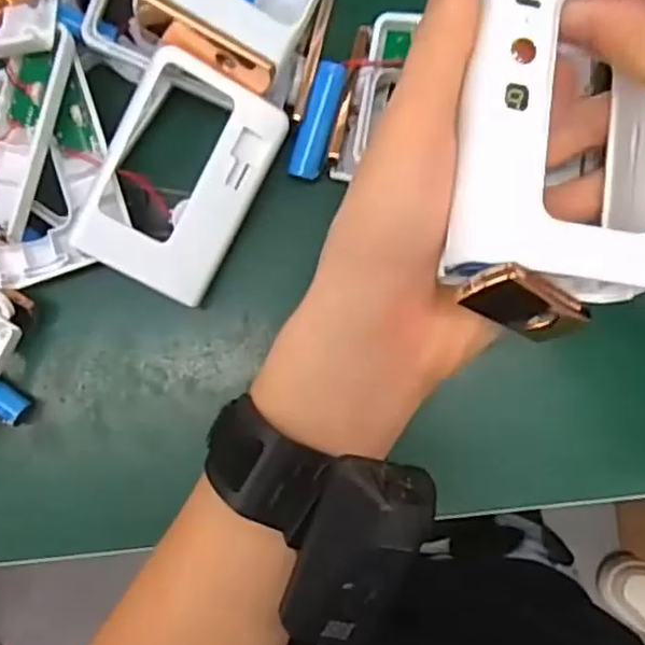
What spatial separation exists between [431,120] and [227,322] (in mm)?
143

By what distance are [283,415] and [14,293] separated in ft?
0.499

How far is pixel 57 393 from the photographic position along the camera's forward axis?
0.321 metres

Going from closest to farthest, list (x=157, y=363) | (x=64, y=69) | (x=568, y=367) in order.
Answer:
(x=64, y=69), (x=157, y=363), (x=568, y=367)

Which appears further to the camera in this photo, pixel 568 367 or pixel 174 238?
pixel 568 367

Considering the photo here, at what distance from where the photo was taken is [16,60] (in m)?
0.293

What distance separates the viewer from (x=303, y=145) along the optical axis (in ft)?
1.044

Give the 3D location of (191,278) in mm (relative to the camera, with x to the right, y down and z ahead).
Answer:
(-60, -19, 305)

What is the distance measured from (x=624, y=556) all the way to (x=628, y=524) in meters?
0.049

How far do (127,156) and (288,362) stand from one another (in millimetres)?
143

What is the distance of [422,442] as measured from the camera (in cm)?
41.6

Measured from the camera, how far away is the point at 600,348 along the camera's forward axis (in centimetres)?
41.4

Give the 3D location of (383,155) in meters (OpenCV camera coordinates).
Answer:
(0.018, -0.052, 0.230)

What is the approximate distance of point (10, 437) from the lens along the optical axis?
0.322 m

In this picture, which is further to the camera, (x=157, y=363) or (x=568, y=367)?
(x=568, y=367)

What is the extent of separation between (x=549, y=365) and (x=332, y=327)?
221 millimetres

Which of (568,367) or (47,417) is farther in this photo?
(568,367)

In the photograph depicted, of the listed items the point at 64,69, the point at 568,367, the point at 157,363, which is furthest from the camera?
the point at 568,367

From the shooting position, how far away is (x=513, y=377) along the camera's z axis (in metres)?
0.420

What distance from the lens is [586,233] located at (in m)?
0.230

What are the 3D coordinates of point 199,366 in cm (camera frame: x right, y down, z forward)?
(-6.1, 2.2, 32.6)

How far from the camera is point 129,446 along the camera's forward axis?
323 mm

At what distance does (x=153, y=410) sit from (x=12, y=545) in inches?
3.90
